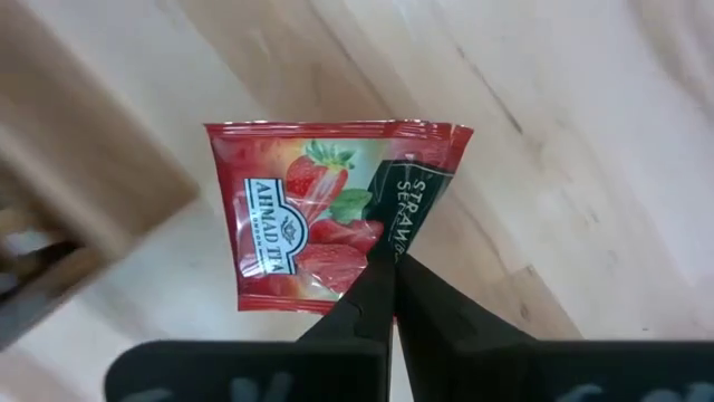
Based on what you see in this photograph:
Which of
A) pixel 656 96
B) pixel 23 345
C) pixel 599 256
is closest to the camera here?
pixel 656 96

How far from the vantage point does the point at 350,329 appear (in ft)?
0.204

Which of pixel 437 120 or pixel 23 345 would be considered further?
pixel 23 345

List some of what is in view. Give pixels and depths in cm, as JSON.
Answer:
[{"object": "wooden tray", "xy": [78, 146], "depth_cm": 13.4}, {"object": "red strawberry tea sachet", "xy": [325, 212], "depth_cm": 10.2}]

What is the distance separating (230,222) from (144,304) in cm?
9.3

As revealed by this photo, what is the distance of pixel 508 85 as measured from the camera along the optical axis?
0.121 m

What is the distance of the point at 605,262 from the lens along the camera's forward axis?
0.143 m

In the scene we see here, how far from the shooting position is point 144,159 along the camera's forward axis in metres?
0.138

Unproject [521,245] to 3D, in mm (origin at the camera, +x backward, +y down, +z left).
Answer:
(-143, 16, -63)

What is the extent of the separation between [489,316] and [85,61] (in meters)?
0.152

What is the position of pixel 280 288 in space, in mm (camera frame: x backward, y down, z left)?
(-115, 27, 26)

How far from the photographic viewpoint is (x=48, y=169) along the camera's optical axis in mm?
132

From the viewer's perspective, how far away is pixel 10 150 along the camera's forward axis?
0.417 ft

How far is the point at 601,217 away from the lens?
13.6 centimetres

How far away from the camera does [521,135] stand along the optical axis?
127 mm

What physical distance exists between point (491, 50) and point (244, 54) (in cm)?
8.2

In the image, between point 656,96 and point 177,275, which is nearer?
point 656,96
